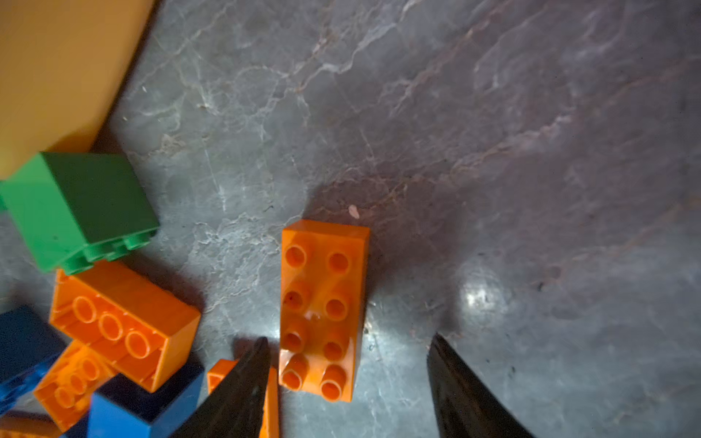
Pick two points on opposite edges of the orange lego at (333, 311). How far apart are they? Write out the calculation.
Physical size: about 3.0 cm
Edges: (281, 308), (363, 314)
Size in pixels = sqrt((363 - 281)^2 + (314 - 308)^2) = 82 px
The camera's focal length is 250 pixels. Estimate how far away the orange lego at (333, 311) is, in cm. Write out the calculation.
Distance from the camera = focal length * physical size / size in pixels = 250 * 3.0 / 82 = 9.1 cm
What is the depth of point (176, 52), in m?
0.110
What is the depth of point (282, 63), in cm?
10.2
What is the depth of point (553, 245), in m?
0.092
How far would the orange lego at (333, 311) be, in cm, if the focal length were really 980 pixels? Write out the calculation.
Distance from the camera = focal length * physical size / size in pixels = 980 * 3.0 / 82 = 35.9 cm
